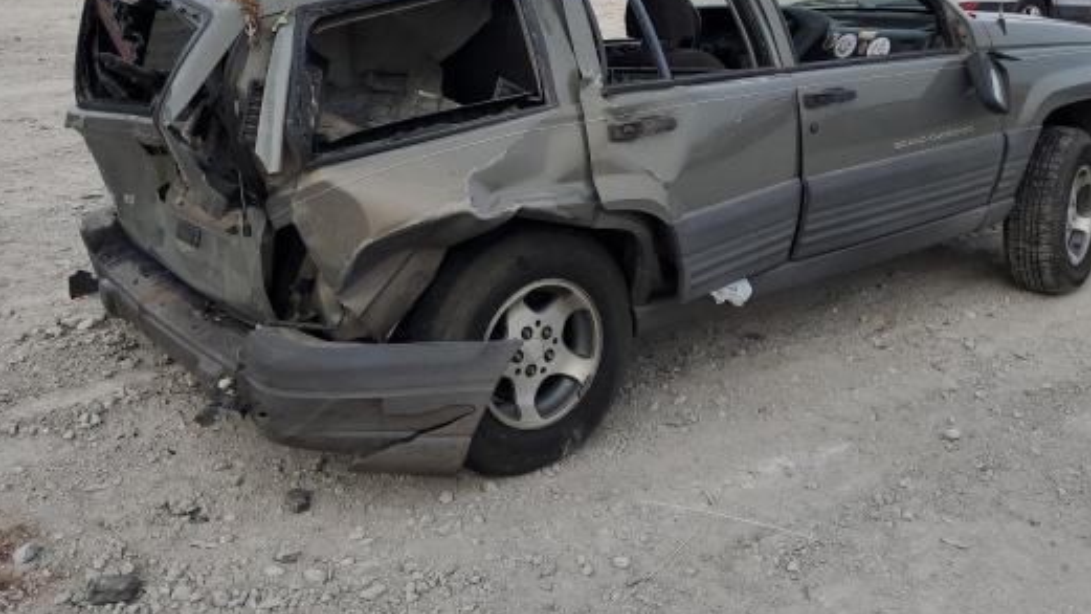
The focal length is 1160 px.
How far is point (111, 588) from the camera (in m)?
3.10
